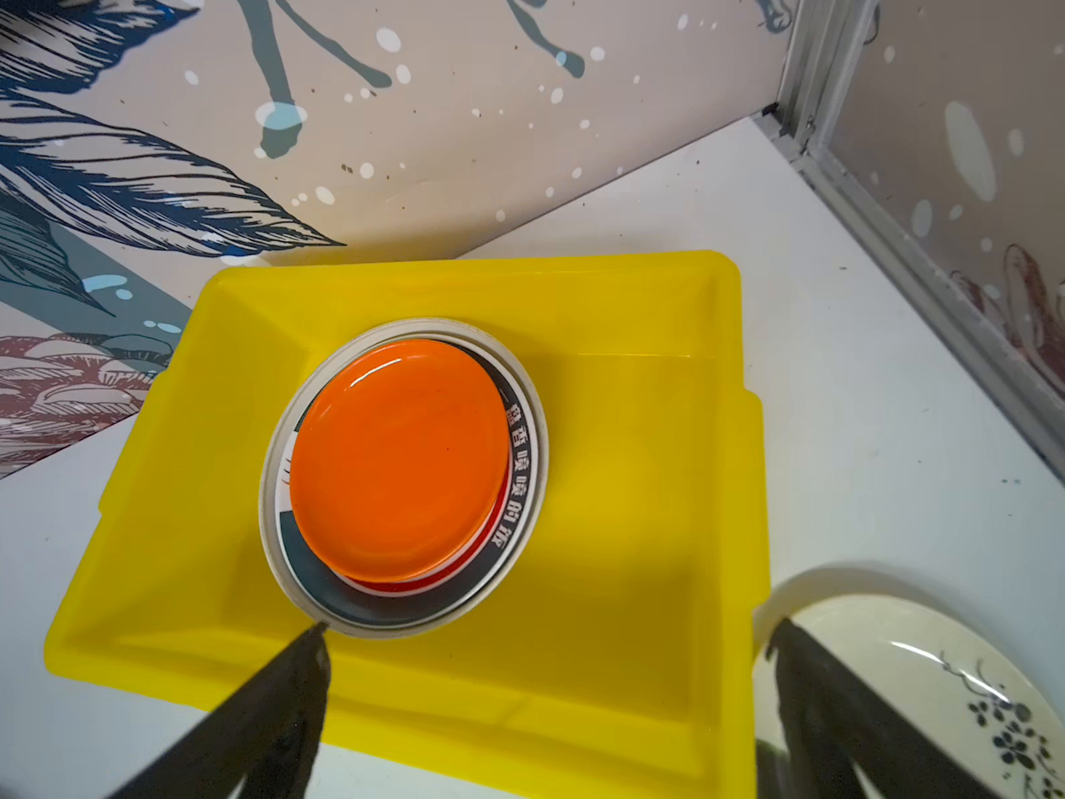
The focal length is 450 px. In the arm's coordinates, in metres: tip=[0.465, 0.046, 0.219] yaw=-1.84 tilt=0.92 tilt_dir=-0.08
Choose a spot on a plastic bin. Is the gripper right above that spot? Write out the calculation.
Plastic bin: pixel (145, 553)
Going straight down, the gripper lands at: (631, 625)
Error right in the picture ≈ -0.290 m
Error up in the picture ≈ 0.040 m
Picture right, in the arm's axes = (cos(yaw), sin(yaw)) = (cos(-1.84), sin(-1.84)) = (-0.266, -0.964)
Picture up, in the arm's axes = (-sin(yaw), cos(yaw)) = (0.964, -0.266)
Move = error right × picture right + error up × picture up = -0.290 × (-0.266, -0.964) + 0.040 × (0.964, -0.266) = (0.116, 0.269) m
Goal = tip + move = (0.465, 0.046) + (0.116, 0.269) = (0.581, 0.315) m
Length of the move = √(0.116² + 0.269²) = 0.293 m
Lined up (within 0.02 m)? 0.293 ≥ 0.02, so no
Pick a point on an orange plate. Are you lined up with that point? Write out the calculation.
Orange plate: pixel (401, 457)
Going straight down, the gripper lands at: (631, 625)
Error right in the picture ≈ -0.146 m
Error up in the picture ≈ 0.100 m
Picture right, in the arm's axes = (cos(yaw), sin(yaw)) = (cos(-1.84), sin(-1.84)) = (-0.266, -0.964)
Picture up, in the arm's axes = (-sin(yaw), cos(yaw)) = (0.964, -0.266)
Move = error right × picture right + error up × picture up = -0.146 × (-0.266, -0.964) + 0.100 × (0.964, -0.266) = (0.135, 0.114) m
Goal = tip + move = (0.465, 0.046) + (0.135, 0.114) = (0.600, 0.160) m
Length of the move = √(0.135² + 0.114²) = 0.177 m
Lined up (within 0.02 m)? 0.177 ≥ 0.02, so no
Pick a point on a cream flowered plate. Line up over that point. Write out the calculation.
Cream flowered plate: pixel (940, 691)
Going straight down, the gripper lands at: (631, 625)
Error right in the picture ≈ 0.156 m
Error up in the picture ≈ -0.031 m
Picture right, in the arm's axes = (cos(yaw), sin(yaw)) = (cos(-1.84), sin(-1.84)) = (-0.266, -0.964)
Picture up, in the arm's axes = (-sin(yaw), cos(yaw)) = (0.964, -0.266)
Move = error right × picture right + error up × picture up = 0.156 × (-0.266, -0.964) + (-0.031) × (0.964, -0.266) = (-0.071, -0.142) m
Goal = tip + move = (0.465, 0.046) + (-0.071, -0.142) = (0.394, -0.096) m
Length of the move = √((-0.071)² + (-0.142)²) = 0.159 m
Lined up before the move (within 0.02 m)? 0.159 ≥ 0.02, so no
